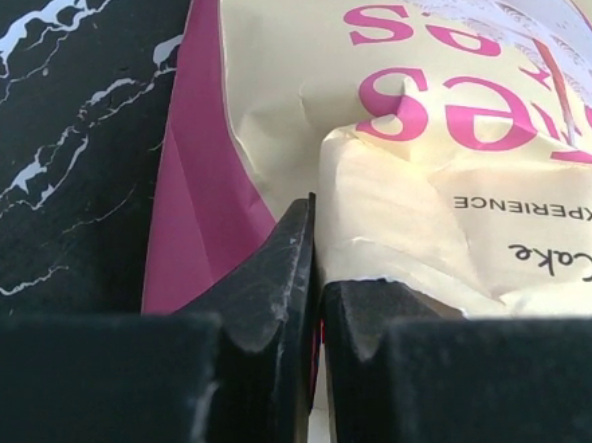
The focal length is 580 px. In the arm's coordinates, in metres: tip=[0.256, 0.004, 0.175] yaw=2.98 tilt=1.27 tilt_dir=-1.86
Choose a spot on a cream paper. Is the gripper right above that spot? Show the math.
Cream paper: at (424, 94)
Where the gripper would land: (317, 219)
Offset right in the image ≈ 0.019 m
Offset up in the image ≈ 0.028 m
Image right, in the arm's axes = (cos(yaw), sin(yaw)) = (cos(2.98), sin(2.98)) = (-0.987, 0.161)
Image up, in the arm's axes = (-sin(yaw), cos(yaw)) = (-0.161, -0.987)
Move = offset right * image right + offset up * image up = 0.019 * (-0.987, 0.161) + 0.028 * (-0.161, -0.987) = (-0.023, -0.025) m
New position = tip + move = (0.256, 0.004) + (-0.023, -0.025) = (0.233, -0.021) m
Distance to move = sqrt((-0.023)^2 + (-0.025)^2) = 0.034 m
Lined up (within 0.02 m)? 0.034 >= 0.02, so no
